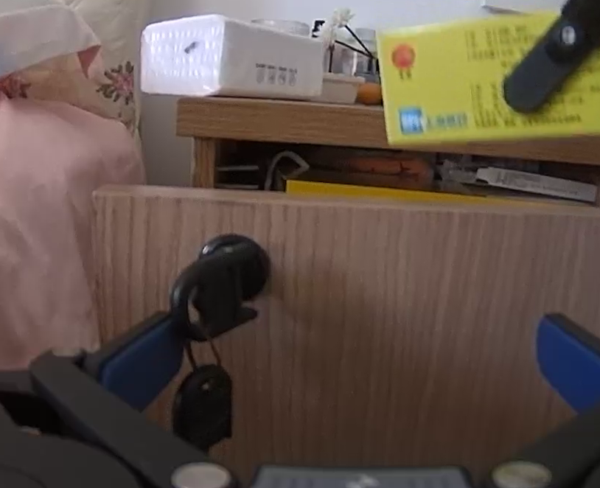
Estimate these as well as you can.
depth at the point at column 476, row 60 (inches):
8.4
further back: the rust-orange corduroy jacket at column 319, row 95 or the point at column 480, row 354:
not in this picture
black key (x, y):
column 216, row 290
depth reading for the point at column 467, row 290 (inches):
7.3
